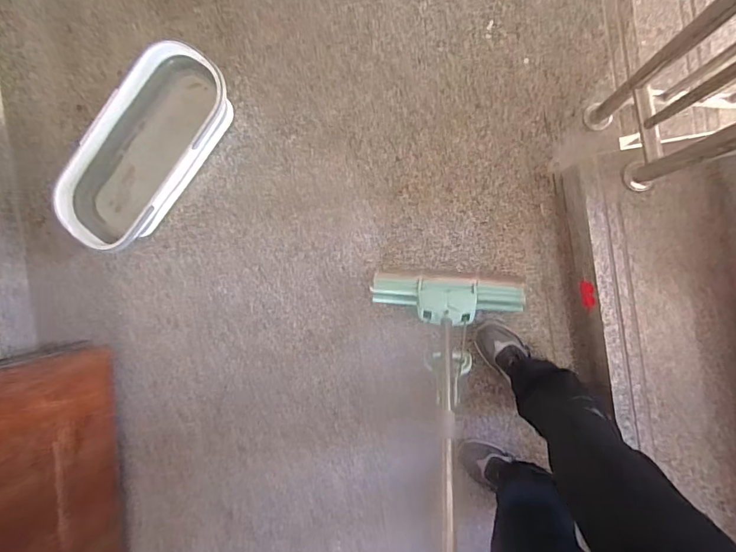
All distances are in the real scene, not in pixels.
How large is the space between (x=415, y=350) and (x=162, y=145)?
90.9 cm

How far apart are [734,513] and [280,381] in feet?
3.670

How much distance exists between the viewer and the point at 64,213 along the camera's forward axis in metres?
1.210

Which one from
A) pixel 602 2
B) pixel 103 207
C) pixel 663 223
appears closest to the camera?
pixel 663 223

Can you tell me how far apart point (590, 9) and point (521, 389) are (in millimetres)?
951

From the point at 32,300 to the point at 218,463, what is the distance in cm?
77.4

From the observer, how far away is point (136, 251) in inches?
52.70

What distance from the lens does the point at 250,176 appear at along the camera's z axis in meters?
1.285

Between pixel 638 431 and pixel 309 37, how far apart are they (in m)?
1.283

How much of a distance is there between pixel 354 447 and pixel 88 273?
0.939 m

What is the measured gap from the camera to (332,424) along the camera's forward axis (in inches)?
50.48

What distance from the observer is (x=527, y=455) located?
1200 mm

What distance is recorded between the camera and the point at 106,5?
1.361m

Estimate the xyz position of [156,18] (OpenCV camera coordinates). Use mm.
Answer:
(-622, -757, 1337)

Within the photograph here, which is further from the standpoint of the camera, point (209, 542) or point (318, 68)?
point (209, 542)

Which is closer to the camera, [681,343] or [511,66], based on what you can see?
[681,343]

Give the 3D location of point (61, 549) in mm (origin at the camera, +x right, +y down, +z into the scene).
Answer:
(-759, 678, 1128)

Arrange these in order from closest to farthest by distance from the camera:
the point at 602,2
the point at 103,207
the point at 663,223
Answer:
the point at 663,223 → the point at 602,2 → the point at 103,207

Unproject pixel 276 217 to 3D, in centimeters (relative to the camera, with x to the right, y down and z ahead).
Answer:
(-25.6, -16.2, 127.1)

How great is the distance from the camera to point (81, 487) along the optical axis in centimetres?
121.1

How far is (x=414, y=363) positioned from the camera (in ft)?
4.060

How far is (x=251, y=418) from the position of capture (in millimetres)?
1322
